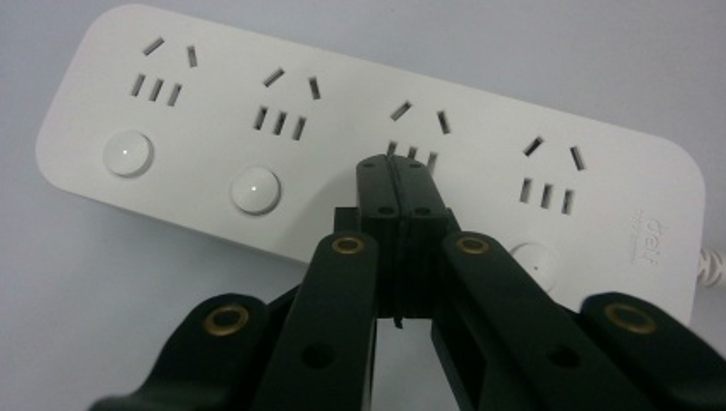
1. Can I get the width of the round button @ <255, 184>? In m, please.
0.015m
